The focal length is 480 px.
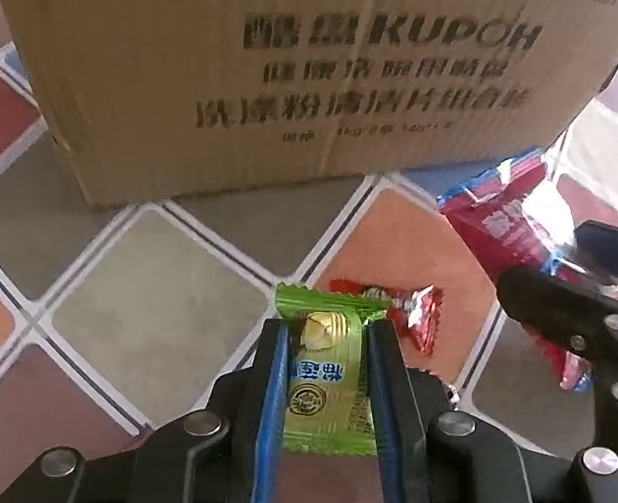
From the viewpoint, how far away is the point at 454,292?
193 mm

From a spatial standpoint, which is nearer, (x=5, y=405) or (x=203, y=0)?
(x=203, y=0)

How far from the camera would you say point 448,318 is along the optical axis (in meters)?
0.188

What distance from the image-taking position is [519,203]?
156 millimetres

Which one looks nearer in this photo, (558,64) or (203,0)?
(203,0)

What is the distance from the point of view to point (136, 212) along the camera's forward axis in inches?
7.61

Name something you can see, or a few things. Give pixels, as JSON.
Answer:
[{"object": "small red candy", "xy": [396, 303]}]

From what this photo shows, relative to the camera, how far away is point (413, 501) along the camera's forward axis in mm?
66

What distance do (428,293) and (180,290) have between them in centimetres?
9.6

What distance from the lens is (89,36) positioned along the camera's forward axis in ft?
0.358

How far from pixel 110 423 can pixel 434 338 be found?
12.4 cm

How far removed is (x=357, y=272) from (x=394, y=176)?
0.171 ft

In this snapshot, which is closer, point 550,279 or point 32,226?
point 550,279

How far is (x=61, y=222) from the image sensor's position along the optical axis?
0.187 meters

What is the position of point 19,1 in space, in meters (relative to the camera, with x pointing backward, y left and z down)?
(-0.092, 0.074, -0.061)

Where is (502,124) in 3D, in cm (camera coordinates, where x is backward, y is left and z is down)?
(-19.3, -8.5, -5.5)

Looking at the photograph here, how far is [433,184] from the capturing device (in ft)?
0.713

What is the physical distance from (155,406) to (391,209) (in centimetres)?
12.7
